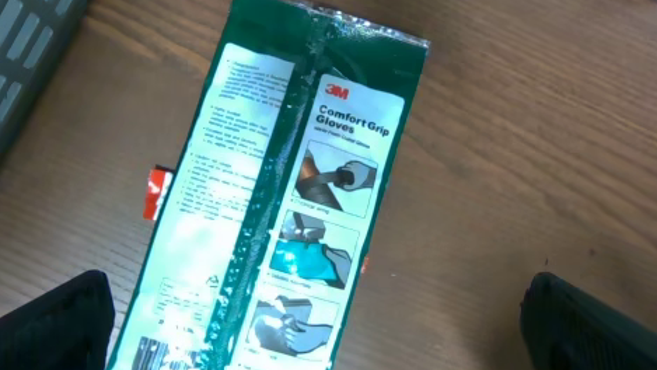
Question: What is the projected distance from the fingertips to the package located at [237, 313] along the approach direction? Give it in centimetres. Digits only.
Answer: 13.6

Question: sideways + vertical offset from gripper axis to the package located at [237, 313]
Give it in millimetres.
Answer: 48 left / 152 down

